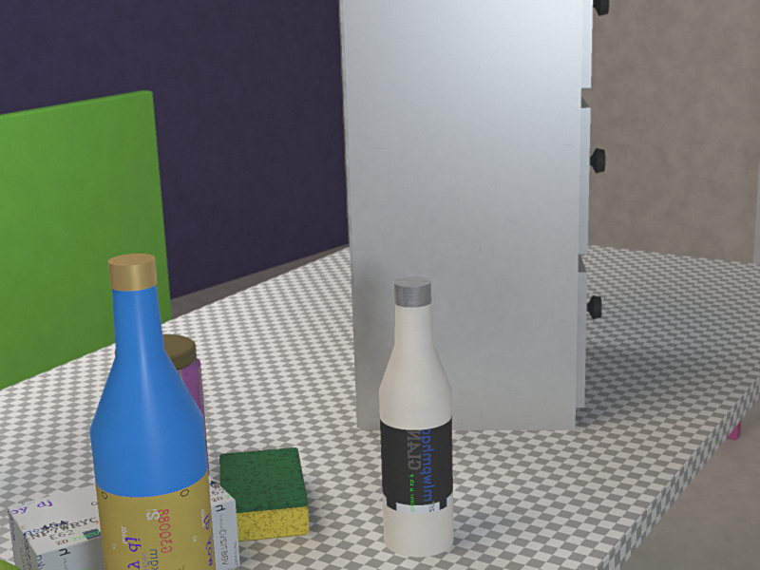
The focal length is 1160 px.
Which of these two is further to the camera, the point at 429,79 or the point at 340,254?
the point at 340,254

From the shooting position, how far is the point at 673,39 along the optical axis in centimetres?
425.8

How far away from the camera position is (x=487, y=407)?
1209 millimetres

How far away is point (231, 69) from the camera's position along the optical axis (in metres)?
4.826

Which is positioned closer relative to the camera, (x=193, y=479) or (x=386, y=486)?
(x=193, y=479)

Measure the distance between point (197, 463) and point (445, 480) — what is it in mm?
258

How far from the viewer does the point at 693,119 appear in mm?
4279

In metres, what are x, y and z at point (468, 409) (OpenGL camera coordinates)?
(0.093, -0.130, -1.212)

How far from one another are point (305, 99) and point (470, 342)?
13.512ft

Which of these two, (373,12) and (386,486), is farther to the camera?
(373,12)

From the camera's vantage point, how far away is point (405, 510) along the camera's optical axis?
0.961 metres

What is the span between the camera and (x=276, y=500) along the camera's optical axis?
1004 mm

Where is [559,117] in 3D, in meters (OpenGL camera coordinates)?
(0.173, 0.162, -1.119)

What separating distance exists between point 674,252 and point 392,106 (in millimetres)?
3513

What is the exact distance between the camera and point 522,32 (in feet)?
3.606

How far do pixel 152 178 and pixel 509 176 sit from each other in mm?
2075

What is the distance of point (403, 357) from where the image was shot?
93.6 centimetres
